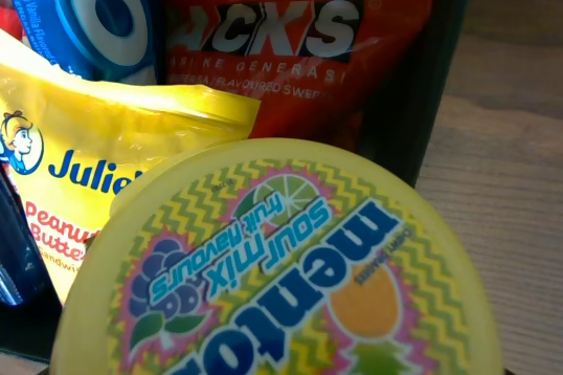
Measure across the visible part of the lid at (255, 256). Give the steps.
True size: about 7.9 cm
Opposite edges: (87, 256), (467, 257)
Apparent size = sqrt((467 - 87)^2 + (257 - 256)^2) = 380 px
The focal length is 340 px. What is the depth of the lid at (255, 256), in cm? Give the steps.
Depth = focal length * true size / apparent size = 340 * 7.9 / 380 = 7.1 cm
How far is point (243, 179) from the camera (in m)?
0.077
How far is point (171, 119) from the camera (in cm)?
9.5
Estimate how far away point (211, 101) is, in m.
0.092
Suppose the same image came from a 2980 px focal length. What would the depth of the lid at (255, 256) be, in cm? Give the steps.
Depth = focal length * true size / apparent size = 2980 * 7.9 / 380 = 62.0 cm
